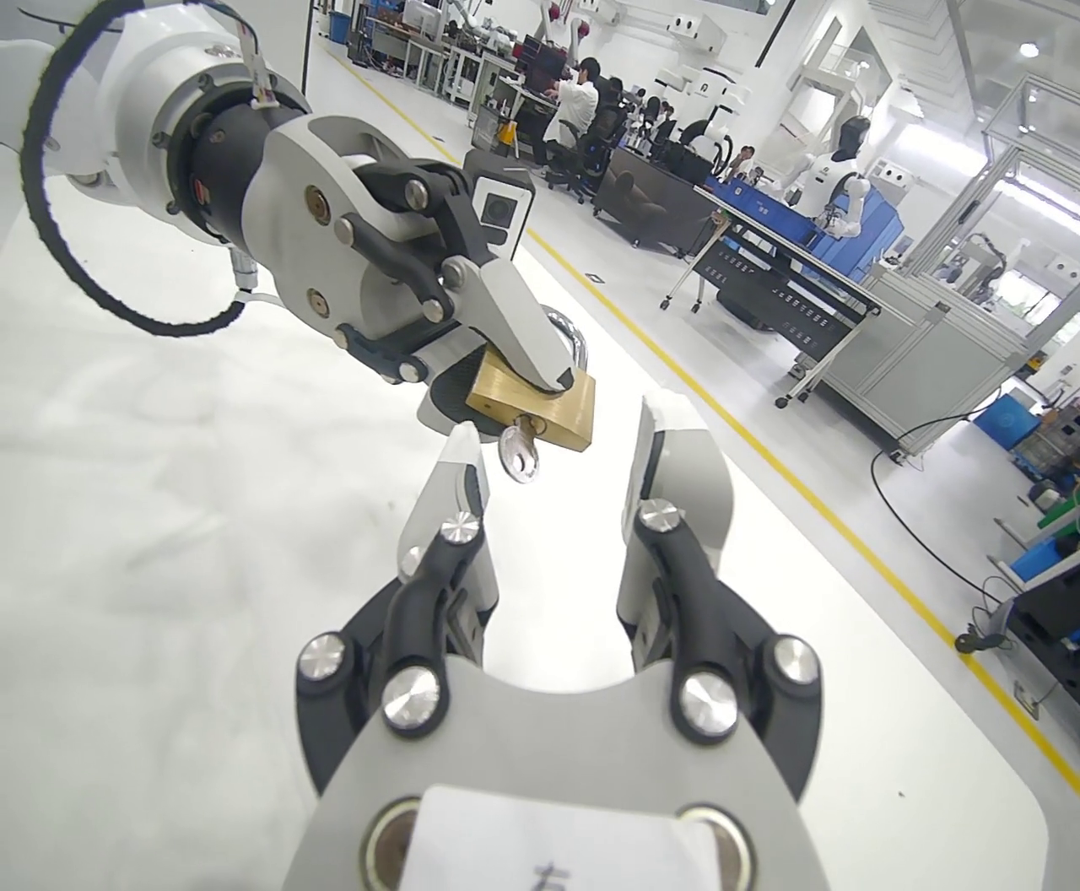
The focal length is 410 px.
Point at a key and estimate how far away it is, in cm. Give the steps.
Location: (522, 453)
Endpoints: (513, 425), (523, 484)
Size in the image = √((523 - 513)² + (484 - 425)²) = 60 px
True size ≈ 1.9 cm
Depth = focal length × true size / size in the image = 410 × 1.9 / 60 = 13.0 cm
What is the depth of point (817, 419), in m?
2.555
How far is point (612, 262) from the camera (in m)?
3.286
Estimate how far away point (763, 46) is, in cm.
446.6
